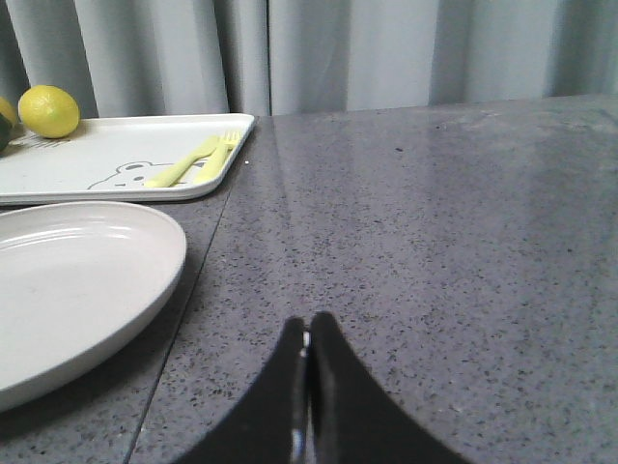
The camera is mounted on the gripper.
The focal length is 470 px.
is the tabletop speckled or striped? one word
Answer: Speckled
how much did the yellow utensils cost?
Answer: Can't tell their price from the photo.
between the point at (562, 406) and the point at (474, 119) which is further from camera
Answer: The point at (474, 119).
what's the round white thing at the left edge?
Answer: It looks like a white plate or shallow dish, partly cut off by the frame.
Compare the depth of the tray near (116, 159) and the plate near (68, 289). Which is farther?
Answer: The tray.
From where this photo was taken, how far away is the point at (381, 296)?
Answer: Approximately 275 mm.
